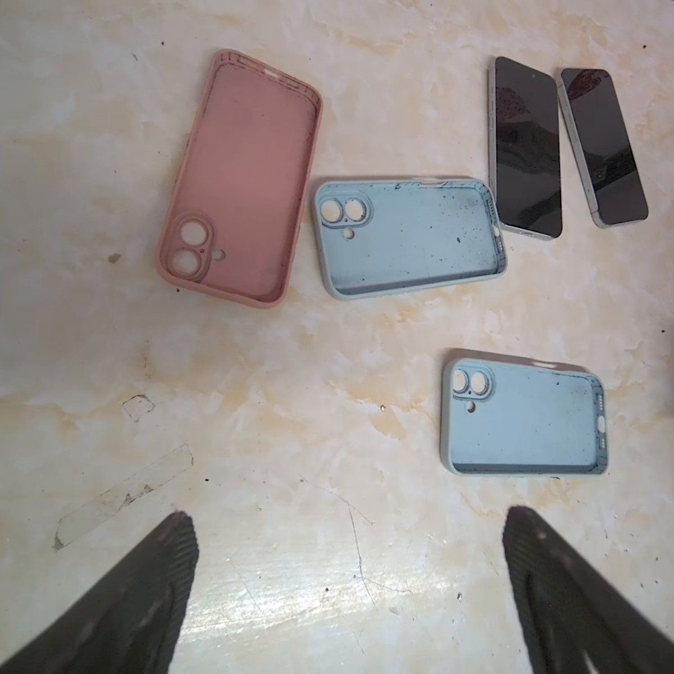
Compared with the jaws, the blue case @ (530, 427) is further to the right in the image.
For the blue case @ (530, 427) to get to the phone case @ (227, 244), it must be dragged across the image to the left.
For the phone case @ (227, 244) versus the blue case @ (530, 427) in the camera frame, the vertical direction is up.
